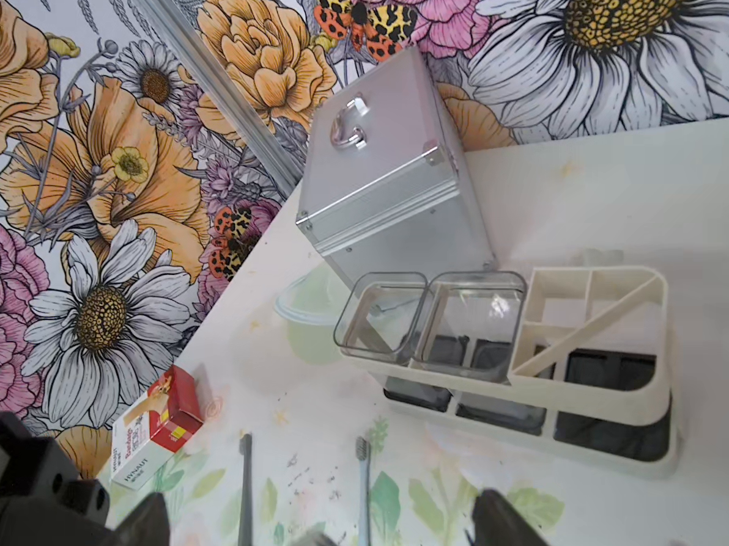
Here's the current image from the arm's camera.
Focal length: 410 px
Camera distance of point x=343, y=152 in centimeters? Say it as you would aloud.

Forty-five centimetres.

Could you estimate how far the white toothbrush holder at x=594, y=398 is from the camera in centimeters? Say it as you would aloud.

Twenty-four centimetres.

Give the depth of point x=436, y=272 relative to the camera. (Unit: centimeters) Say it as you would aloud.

Forty-seven centimetres.

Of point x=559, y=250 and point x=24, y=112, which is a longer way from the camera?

Point x=24, y=112.

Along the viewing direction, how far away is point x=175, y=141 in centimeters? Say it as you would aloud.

Seventy-two centimetres.

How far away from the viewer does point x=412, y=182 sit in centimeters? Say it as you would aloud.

Thirty-nine centimetres.

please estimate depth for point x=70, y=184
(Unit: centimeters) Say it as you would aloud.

Sixty-one centimetres.

